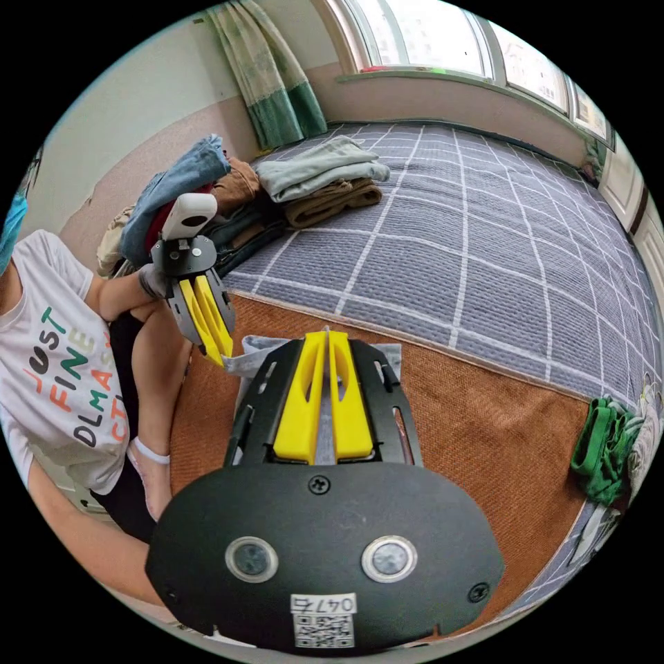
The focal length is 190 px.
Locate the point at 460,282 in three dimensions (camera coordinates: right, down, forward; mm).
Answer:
(254, -111, 333)

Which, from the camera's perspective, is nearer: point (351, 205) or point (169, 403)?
point (169, 403)

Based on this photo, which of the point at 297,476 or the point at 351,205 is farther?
the point at 351,205

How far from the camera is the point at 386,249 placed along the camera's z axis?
39.9 cm

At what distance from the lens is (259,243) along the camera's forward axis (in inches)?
18.92

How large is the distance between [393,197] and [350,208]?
0.444 feet

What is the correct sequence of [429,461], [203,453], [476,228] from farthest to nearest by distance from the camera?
[476,228] → [203,453] → [429,461]

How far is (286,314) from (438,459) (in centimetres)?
37.8

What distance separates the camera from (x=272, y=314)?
39.6 centimetres

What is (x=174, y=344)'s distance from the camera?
37.8 centimetres

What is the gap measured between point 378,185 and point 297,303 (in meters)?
0.479

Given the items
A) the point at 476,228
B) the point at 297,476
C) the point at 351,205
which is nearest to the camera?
the point at 297,476

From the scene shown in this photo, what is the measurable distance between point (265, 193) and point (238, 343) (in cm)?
42.1

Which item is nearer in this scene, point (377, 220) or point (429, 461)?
point (429, 461)

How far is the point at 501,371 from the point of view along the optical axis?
254 mm

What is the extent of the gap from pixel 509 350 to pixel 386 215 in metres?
0.424

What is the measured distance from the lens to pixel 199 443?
0.322 metres

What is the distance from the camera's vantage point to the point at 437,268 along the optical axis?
13.92 inches

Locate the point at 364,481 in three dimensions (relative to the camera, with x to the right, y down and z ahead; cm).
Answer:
(0.9, 4.1, 4.6)

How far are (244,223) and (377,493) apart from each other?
2.062 feet

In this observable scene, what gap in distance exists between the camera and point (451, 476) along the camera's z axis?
22.1 centimetres

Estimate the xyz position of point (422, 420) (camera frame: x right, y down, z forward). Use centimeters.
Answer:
(13.4, 12.7, 26.5)

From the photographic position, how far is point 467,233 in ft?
1.232
